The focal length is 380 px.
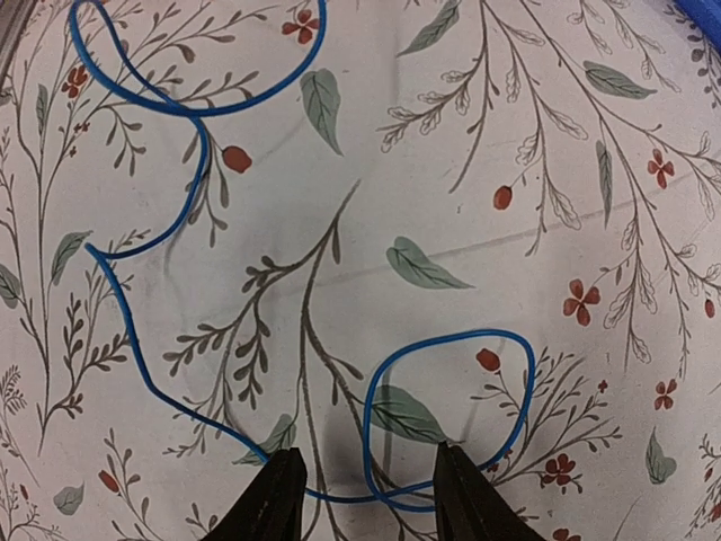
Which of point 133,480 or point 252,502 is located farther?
point 133,480

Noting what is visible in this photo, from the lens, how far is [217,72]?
0.117 meters

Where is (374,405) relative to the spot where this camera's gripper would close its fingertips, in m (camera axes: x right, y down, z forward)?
(0.002, -0.011, 0.017)

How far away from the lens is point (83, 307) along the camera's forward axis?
11.5cm

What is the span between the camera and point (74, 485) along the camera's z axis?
0.369ft

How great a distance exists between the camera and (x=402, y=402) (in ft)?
0.360

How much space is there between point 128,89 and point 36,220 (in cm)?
6.6

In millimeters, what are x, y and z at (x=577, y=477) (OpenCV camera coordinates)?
(75, 73, 105)

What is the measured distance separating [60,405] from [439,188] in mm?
165

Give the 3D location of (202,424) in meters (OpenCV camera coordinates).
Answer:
(-0.053, 0.051, 0.112)

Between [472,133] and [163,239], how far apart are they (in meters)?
0.105

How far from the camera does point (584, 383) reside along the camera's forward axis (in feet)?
0.352

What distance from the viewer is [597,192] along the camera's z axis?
110mm

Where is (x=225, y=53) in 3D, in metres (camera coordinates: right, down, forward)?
(-0.049, -0.077, 0.118)

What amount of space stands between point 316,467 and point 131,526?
8.9cm

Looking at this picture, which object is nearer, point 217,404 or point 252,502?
point 252,502

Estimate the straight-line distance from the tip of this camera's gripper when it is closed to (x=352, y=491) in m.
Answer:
0.025

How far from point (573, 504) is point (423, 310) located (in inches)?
3.65

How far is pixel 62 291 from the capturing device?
0.116 m

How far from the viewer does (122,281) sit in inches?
4.53

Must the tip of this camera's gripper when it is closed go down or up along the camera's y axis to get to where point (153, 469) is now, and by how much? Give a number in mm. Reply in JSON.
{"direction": "down", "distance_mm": 20}

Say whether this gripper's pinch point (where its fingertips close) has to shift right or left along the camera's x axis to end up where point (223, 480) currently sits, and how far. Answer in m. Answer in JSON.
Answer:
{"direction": "left", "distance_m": 0.048}

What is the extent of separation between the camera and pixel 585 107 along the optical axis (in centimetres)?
11.1
